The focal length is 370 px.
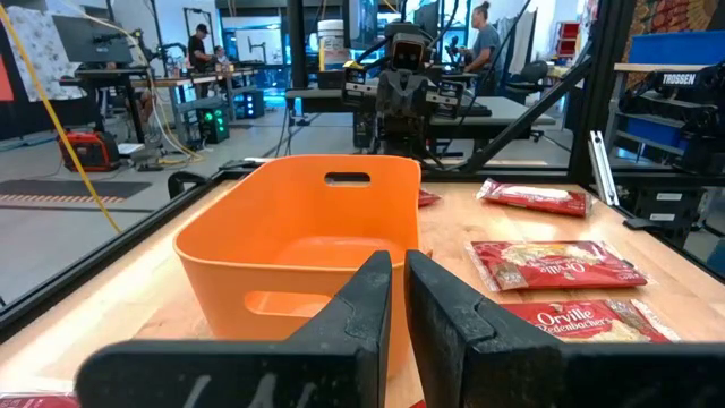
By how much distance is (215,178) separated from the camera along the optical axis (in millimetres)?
737

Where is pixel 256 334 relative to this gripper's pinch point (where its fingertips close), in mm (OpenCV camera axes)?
(-88, 72, 153)

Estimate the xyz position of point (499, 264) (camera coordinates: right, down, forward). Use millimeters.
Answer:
(156, 66, 426)

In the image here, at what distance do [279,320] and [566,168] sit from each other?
2.316ft

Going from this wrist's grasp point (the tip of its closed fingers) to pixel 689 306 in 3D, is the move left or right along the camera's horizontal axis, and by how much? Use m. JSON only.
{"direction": "right", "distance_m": 0.310}

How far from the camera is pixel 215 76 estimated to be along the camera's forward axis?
441.8 centimetres

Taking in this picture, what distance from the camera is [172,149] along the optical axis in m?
4.243

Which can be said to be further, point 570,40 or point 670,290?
point 570,40

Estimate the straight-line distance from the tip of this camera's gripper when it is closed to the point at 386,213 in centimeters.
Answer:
36.4

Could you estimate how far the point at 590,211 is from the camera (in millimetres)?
589

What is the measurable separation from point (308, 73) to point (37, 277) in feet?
6.268

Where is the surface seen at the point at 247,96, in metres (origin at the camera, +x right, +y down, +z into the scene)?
(-1.585, -1.491, 4.928)

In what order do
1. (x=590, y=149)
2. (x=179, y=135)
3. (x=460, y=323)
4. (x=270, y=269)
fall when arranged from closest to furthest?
(x=460, y=323), (x=270, y=269), (x=590, y=149), (x=179, y=135)

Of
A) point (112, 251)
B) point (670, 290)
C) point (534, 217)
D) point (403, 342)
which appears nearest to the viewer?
point (403, 342)

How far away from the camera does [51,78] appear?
3.776 meters

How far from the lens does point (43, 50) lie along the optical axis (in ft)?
12.131

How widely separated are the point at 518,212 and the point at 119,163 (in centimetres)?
423.7

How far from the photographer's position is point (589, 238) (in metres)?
0.501

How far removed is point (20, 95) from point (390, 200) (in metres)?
5.740

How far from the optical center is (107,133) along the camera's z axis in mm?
3685

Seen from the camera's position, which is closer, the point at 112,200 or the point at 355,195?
the point at 355,195

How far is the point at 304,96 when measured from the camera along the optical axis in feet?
3.578

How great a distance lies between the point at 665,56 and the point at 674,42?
0.251 ft

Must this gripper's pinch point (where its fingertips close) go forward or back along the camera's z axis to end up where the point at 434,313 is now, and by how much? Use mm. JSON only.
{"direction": "back", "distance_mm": 33}

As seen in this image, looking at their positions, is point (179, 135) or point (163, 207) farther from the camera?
point (179, 135)

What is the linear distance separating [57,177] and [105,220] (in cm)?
149.2

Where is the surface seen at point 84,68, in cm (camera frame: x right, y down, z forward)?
(-284.3, -140.7, 367.2)
